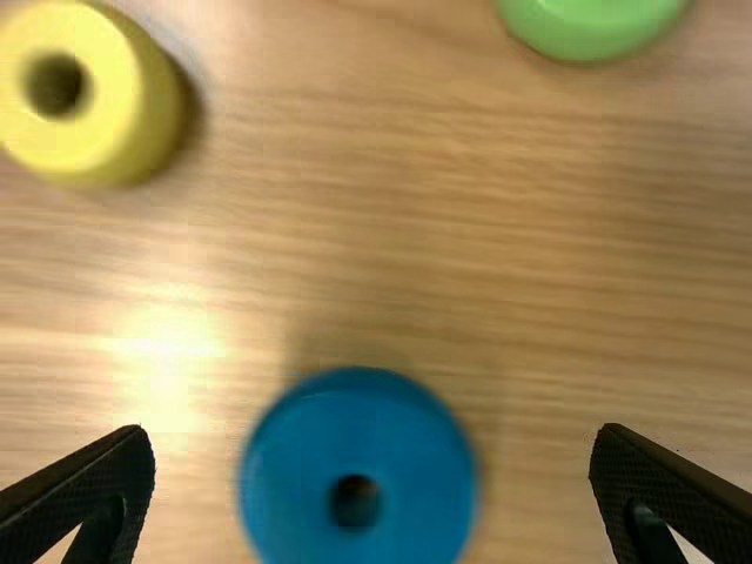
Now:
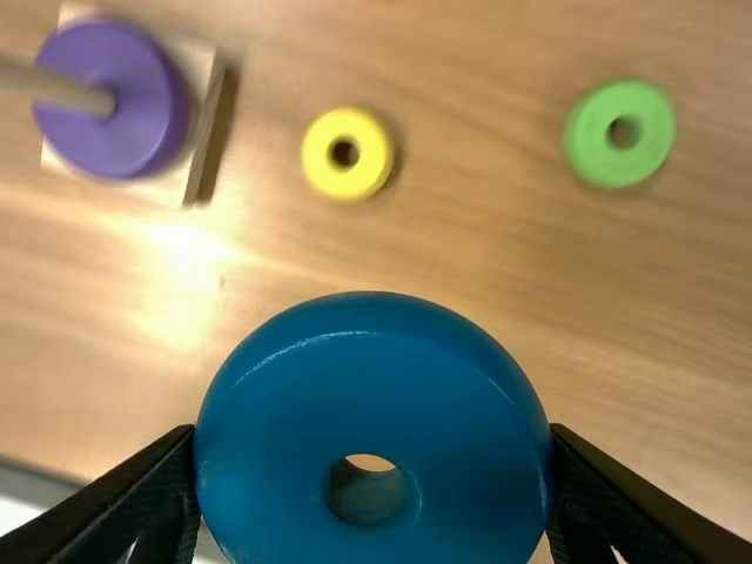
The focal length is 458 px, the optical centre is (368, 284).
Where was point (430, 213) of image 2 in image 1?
[275, 186]
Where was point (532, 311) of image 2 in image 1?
[518, 336]
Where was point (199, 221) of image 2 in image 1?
out of view
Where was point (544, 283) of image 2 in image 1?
[527, 276]
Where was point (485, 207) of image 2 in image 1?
[377, 152]
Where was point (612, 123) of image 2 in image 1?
out of view
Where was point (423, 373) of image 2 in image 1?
moved
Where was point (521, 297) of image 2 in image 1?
[488, 313]
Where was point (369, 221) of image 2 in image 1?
[166, 226]
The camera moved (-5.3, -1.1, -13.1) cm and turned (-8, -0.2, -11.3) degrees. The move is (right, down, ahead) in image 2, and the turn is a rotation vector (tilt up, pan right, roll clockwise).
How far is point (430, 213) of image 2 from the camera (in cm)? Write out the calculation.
In image 1: (275, 186)
Lens distortion: small
With the camera's turn undone = (275, 186) rotated by (8, 0.2, 11.3) degrees = (301, 100)
Parallax in x = 301 - 430 = -129 px
Pixels from centre = 301 - 368 = -67 px
Depth = (focal length * move right - pixels from centre * move ahead) / parallax = (458 * (-5.3) - (-67) * (-13.1)) / (-129) = (-2427.4 - 877.7) / (-129) = -3305.1 / (-129) = 25.6 cm
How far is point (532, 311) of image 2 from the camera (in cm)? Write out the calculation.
In image 1: (518, 336)
Lens distortion: small
With the camera's turn undone = (518, 336) rotated by (8, 0.2, 11.3) degrees = (511, 300)
Parallax in x = 511 - 532 = -21 px
Pixels from centre = 511 - 368 = 143 px
Depth = (focal length * move right - pixels from centre * move ahead) / parallax = (458 * (-5.3) - 143 * (-13.1)) / (-21) = (-2427.4 - (-1873.3)) / (-21) = -554.1 / (-21) = 26.4 cm
